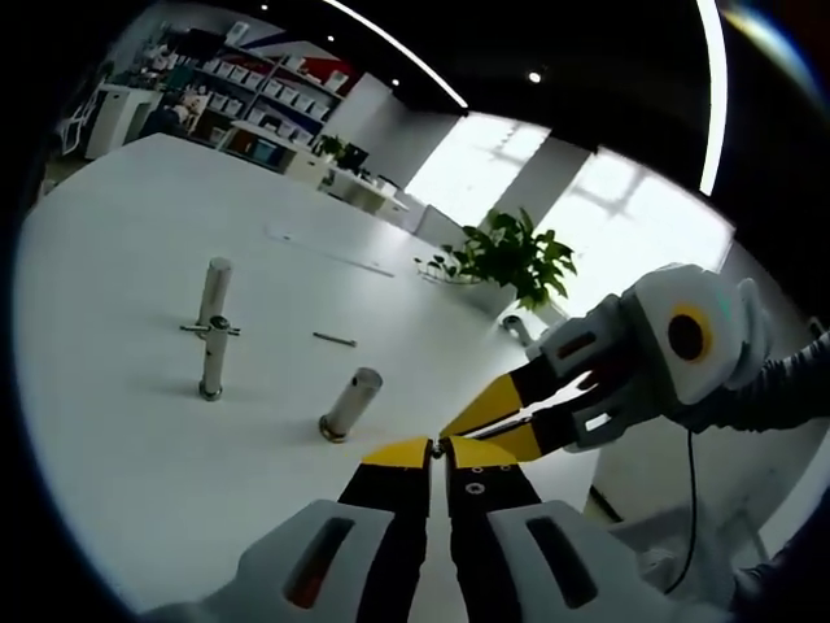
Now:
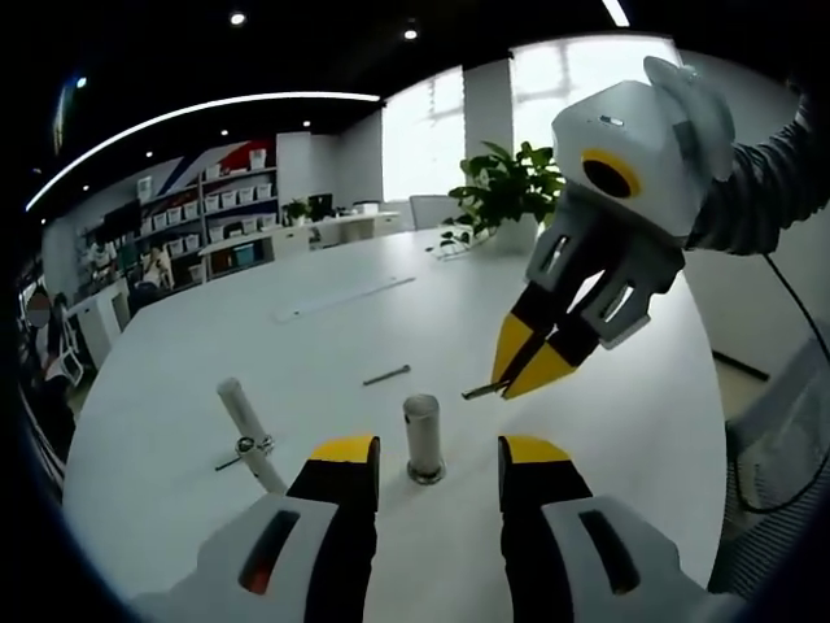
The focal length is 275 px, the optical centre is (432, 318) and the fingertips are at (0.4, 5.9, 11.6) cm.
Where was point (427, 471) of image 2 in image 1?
[335, 431]
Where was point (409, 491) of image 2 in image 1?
[313, 437]
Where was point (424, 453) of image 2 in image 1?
[346, 416]
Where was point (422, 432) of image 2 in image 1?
[359, 398]
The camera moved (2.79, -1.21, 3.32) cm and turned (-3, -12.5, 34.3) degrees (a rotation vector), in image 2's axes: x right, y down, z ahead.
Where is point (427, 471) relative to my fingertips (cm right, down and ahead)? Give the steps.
Same point in image 1: (335, 431)
Lens distortion: large, but it mostly cancels out here
With the camera's turn undone = (335, 431) rotated by (3, 12.5, -34.3) degrees = (468, 429)
Parallax in y = 429 - 471 = -42 px
Pixels from centre = 429 - 318 = 111 px
Depth = (focal length * move down - pixels from centre * move ahead) / parallax = (275 * (-1.21) - 111 * 3.32) / (-42) = (-332.75 - 368.52) / (-42) = -701.27 / (-42) = 16.7 cm
Right of the camera: about -0.4 cm
Down from the camera: about 10.5 cm
From the fingertips = (right, down, depth) - fingertips = (-0.4, 10.5, 16.7) - (0.4, 5.9, 11.6) = (-0.8, 4.6, 5.1) cm
Would the fingertips close on that exact spot? no
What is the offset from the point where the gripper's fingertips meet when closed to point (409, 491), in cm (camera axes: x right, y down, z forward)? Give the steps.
Same point in image 1: (313, 437)
Lens distortion: large, but it mostly cancels out here
With the camera's turn undone = (313, 437) rotated by (3, 12.5, -34.3) degrees = (454, 443)
Parallax in y = 443 - 491 = -48 px
Pixels from centre = 443 - 318 = 125 px
Depth = (focal length * move down - pixels from centre * move ahead) / parallax = (275 * (-1.21) - 125 * 3.32) / (-48) = (-332.75 - 415) / (-48) = -747.75 / (-48) = 15.6 cm
Right of the camera: about -1.6 cm
Down from the camera: about 11.5 cm
From the fingertips = (right, down, depth) - fingertips = (-1.6, 11.5, 15.6) - (0.4, 5.9, 11.6) = (-2.0, 5.6, 4.0) cm
Would the fingertips close on that exact spot? no
